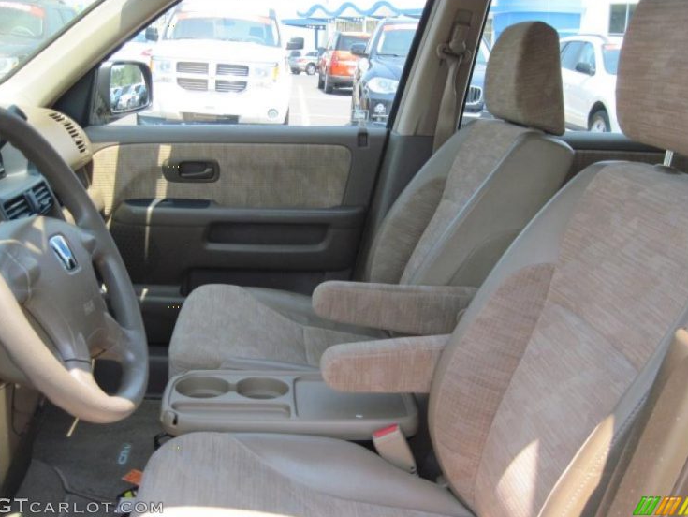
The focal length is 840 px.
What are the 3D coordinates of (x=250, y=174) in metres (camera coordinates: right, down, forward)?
(-0.33, -0.29, 2.94)

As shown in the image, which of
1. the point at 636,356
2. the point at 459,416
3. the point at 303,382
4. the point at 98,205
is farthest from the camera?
the point at 98,205

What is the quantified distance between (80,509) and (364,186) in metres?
1.45

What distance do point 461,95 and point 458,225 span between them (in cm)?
88

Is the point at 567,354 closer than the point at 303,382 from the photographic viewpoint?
Yes

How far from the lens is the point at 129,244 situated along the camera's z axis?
9.43 ft

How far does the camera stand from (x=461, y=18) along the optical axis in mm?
2820

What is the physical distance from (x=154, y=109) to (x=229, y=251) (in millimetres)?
562

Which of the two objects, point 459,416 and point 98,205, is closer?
point 459,416

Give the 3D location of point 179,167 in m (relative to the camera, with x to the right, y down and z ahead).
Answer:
(-0.57, -0.31, 2.90)

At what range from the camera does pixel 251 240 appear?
294 centimetres

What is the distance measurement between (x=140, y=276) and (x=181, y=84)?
0.69 meters

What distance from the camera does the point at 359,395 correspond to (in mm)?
1858

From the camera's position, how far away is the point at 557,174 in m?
2.11

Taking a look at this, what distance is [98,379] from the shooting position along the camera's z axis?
2139 millimetres

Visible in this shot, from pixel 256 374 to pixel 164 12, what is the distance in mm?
1173

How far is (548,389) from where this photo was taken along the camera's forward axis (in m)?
1.39

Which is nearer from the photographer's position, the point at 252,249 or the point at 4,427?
the point at 4,427

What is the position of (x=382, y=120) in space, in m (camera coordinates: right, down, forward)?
(0.14, -0.51, 3.10)

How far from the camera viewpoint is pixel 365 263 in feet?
9.39

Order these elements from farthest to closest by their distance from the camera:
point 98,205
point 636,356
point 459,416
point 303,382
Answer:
point 98,205 > point 303,382 > point 459,416 > point 636,356

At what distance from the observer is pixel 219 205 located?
2924mm

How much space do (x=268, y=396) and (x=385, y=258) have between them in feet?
2.69
